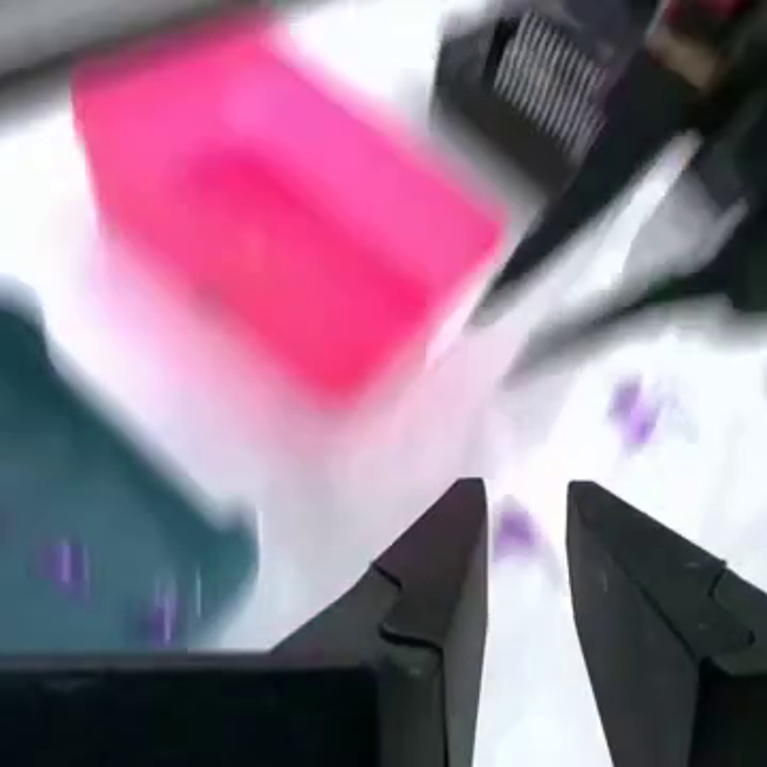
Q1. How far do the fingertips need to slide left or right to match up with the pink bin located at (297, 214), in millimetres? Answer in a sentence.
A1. With respect to the gripper tips, the lateral displacement of the pink bin located at (297, 214) is 108 mm to the left.

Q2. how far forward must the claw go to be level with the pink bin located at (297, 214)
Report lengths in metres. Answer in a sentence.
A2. To be level with the pink bin located at (297, 214), the gripper must still advance 0.308 m.

